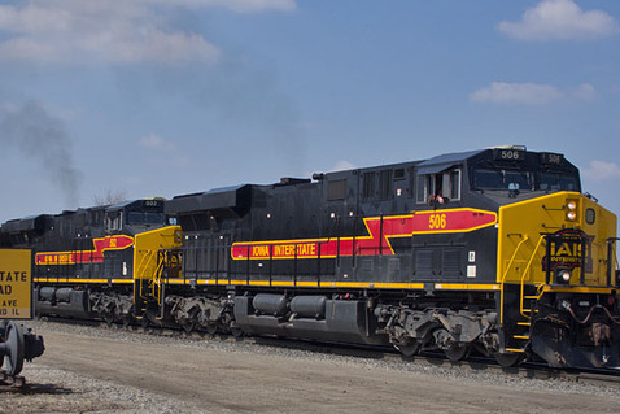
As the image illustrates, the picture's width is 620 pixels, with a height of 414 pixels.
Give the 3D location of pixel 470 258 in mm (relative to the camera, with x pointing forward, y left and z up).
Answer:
(16288, -2894, -950)

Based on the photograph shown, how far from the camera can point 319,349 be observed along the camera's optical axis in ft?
66.0

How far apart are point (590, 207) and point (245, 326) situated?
931 cm

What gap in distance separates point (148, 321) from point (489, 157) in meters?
14.0

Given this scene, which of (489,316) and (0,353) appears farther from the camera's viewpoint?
(489,316)

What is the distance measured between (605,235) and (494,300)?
249 cm

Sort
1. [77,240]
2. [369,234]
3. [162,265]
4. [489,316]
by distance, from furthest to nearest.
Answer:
[77,240] > [162,265] > [369,234] > [489,316]

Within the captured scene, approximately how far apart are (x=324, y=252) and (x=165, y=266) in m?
7.71

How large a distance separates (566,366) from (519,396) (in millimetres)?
3042

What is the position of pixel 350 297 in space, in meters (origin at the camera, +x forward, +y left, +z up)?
(19.33, -0.89, -1.99)

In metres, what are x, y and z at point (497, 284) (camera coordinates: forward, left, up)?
(15.58, -3.24, -1.36)

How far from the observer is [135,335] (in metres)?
24.3

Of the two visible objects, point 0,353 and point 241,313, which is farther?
point 241,313

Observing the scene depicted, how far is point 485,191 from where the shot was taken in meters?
16.4

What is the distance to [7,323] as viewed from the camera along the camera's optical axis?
12.2m

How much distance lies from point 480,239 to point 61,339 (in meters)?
10.9

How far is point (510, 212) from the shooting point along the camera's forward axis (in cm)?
1558

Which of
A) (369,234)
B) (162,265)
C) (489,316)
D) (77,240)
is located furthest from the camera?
(77,240)

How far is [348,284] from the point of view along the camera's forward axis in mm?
19090

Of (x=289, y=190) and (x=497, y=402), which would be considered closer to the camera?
(x=497, y=402)

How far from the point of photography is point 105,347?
19117mm

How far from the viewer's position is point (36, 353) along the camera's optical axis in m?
11.8

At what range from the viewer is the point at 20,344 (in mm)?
11654
